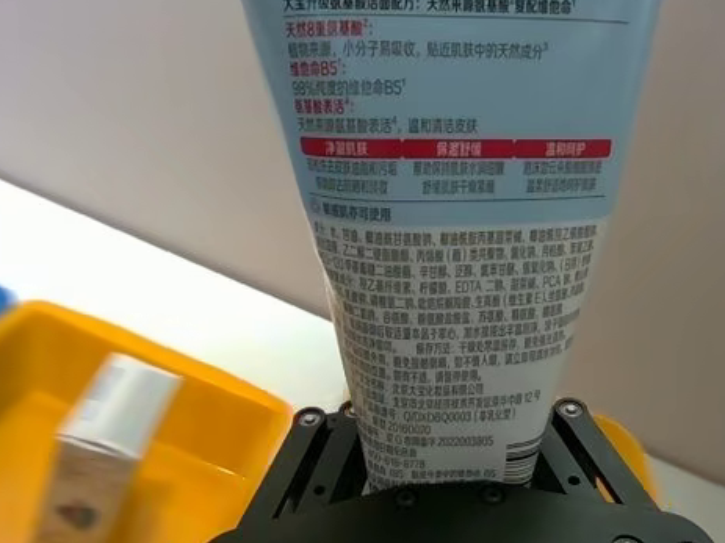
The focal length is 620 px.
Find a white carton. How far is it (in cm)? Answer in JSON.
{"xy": [102, 438], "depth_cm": 25.5}
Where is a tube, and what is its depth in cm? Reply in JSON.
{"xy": [454, 58], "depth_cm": 7.9}
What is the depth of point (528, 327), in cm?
10.4
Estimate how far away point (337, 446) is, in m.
0.142
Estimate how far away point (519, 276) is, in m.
0.098
